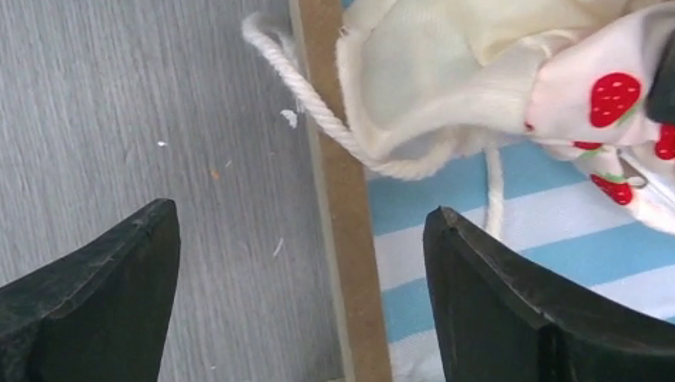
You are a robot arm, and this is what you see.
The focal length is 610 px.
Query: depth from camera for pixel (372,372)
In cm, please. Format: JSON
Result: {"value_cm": 19.8}
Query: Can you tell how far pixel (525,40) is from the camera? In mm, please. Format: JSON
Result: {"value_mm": 166}
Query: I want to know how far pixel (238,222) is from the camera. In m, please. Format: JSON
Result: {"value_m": 0.303}
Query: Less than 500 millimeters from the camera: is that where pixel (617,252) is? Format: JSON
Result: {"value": true}
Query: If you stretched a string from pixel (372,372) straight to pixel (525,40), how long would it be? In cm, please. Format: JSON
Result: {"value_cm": 11.1}
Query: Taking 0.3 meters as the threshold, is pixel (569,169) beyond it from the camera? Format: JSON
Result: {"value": false}
